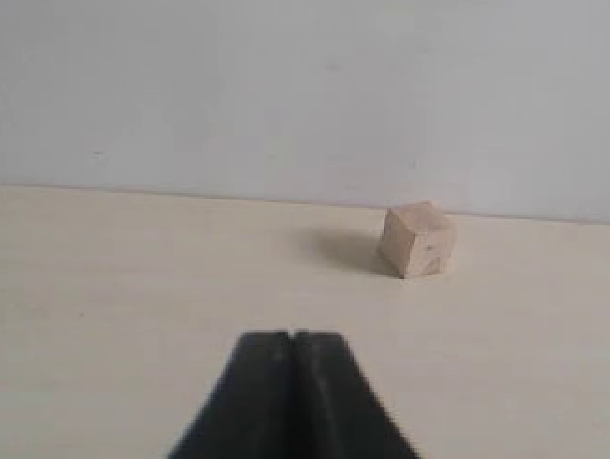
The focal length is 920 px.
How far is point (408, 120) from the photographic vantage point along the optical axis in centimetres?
72.6

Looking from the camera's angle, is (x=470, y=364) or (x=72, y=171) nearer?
(x=470, y=364)

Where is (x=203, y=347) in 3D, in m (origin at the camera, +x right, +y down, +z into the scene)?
(-0.065, 0.075, 0.596)

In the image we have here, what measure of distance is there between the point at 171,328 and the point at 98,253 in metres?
0.093

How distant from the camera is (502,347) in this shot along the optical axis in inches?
25.30

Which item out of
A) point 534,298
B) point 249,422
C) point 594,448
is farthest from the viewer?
point 534,298

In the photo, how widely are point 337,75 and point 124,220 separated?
196 mm

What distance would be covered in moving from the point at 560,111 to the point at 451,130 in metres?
0.088

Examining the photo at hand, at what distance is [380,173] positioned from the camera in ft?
2.469

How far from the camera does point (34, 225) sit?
2.212 ft

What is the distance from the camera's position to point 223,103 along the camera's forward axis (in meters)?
0.697

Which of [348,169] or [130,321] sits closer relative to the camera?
[130,321]

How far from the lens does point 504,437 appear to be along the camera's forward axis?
1.879 ft

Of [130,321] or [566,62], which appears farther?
[566,62]

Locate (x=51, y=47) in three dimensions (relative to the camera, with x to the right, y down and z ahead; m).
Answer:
(-0.183, -0.131, 0.654)

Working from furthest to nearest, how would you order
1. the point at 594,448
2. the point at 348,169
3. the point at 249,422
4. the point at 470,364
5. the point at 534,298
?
the point at 348,169, the point at 534,298, the point at 470,364, the point at 594,448, the point at 249,422

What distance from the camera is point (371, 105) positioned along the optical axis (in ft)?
2.341

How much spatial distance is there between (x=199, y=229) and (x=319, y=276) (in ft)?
0.329

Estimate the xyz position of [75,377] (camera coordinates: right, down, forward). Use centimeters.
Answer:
(-13.7, 8.8, 55.8)

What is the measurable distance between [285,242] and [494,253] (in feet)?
0.557

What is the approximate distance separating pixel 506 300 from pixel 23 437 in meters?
0.353

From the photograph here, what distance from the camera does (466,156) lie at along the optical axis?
0.753 metres

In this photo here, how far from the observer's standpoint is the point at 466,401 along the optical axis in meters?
0.593
